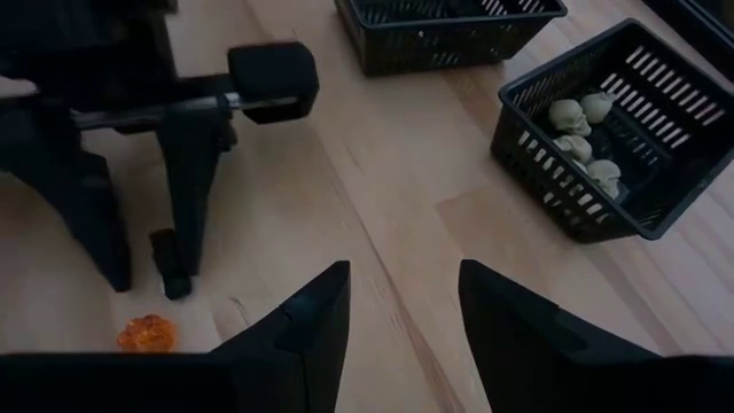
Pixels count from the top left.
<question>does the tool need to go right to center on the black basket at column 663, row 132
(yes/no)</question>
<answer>yes</answer>
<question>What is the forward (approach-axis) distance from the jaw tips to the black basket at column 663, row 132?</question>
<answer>About 18.6 cm, forward only.</answer>
